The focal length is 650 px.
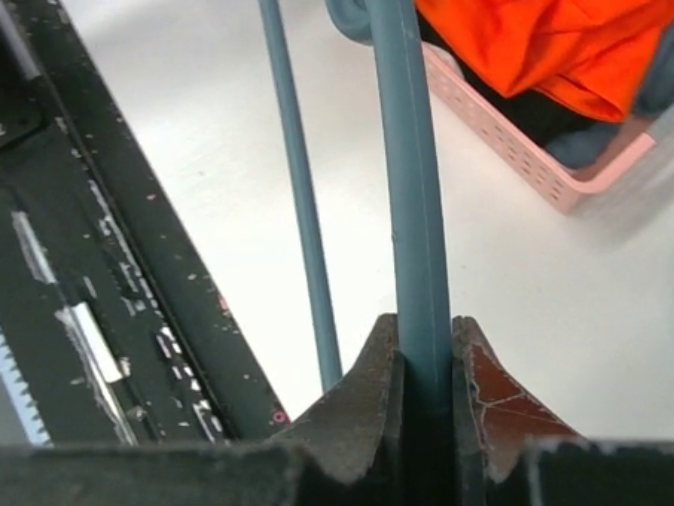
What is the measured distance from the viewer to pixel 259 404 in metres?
0.51

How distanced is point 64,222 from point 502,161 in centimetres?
36.0

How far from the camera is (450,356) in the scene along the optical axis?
111 millimetres

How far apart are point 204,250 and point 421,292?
442mm

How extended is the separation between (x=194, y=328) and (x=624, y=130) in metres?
0.38

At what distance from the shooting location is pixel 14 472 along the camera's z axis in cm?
3.7

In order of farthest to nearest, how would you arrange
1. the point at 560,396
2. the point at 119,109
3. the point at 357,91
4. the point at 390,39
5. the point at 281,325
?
the point at 119,109 > the point at 357,91 > the point at 281,325 > the point at 560,396 > the point at 390,39

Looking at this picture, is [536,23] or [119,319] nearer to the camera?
[536,23]

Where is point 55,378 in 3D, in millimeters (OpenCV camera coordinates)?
(-211, 96, 527)

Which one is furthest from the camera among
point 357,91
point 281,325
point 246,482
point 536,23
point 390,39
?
point 357,91

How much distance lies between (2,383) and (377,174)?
33.0cm

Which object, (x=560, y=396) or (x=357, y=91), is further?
(x=357, y=91)

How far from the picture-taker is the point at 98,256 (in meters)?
0.55

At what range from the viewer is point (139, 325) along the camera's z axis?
53.0 cm

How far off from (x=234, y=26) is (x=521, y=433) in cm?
57.0

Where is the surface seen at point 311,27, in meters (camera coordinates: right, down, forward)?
(-0.020, -0.198, 0.575)

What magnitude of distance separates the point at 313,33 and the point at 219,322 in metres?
0.26

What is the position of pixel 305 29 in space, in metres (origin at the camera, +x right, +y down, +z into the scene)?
(-0.025, -0.197, 0.575)

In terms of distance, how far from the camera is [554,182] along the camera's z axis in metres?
0.45

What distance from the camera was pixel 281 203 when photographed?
0.54 m

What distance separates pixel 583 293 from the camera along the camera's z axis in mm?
471

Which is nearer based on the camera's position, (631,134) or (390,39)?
(390,39)

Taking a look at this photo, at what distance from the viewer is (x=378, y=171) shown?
0.53m
